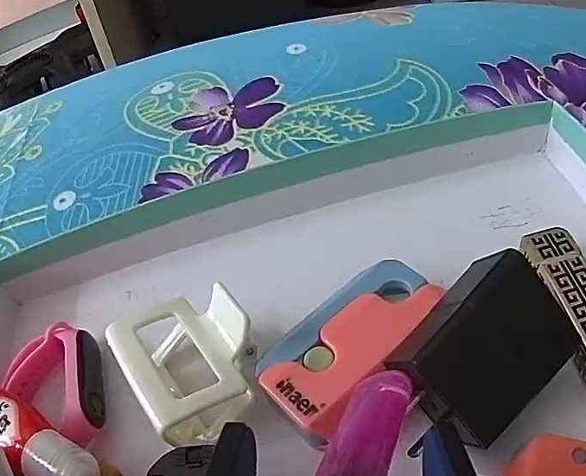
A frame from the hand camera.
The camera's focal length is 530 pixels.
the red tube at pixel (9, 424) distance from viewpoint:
6.1 in.
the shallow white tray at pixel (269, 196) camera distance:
9.5 in.
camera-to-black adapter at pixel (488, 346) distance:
5.8 in.
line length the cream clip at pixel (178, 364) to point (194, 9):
46.1 in.
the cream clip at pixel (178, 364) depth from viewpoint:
6.9 in.
